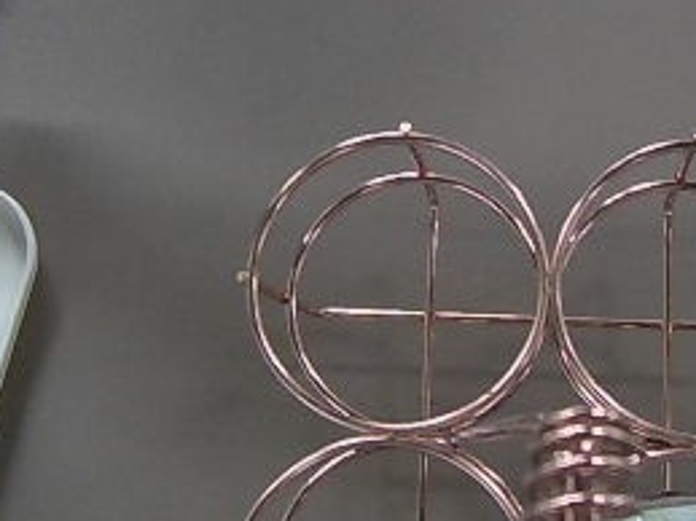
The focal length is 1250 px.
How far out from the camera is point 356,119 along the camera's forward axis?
53.7 cm

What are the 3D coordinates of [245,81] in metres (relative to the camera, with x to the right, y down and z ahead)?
(-0.044, -0.078, 0.548)

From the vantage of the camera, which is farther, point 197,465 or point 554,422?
point 197,465

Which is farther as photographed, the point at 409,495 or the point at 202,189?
the point at 202,189

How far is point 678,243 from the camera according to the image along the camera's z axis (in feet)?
1.65

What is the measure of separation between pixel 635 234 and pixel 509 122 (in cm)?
7.3

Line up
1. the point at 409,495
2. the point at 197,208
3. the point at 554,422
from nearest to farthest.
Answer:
the point at 554,422 < the point at 409,495 < the point at 197,208

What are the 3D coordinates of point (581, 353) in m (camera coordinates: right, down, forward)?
(0.093, 0.037, 0.495)

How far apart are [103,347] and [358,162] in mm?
129

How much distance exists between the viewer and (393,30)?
546 millimetres

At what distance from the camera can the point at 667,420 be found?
482mm

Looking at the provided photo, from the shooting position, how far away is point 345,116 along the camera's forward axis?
21.16 inches

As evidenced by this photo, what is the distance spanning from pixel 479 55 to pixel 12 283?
0.715ft

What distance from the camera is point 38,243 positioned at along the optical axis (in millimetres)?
540

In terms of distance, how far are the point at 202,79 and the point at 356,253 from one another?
10.6 cm

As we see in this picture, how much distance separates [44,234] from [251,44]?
4.71 inches

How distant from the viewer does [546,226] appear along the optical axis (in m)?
0.51

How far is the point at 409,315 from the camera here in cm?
50.8

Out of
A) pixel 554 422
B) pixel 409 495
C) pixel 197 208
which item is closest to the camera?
pixel 554 422

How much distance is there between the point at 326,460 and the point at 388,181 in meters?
0.12

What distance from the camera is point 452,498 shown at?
0.49 m

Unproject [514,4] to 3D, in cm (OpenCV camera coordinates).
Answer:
(7.3, -11.3, 54.2)
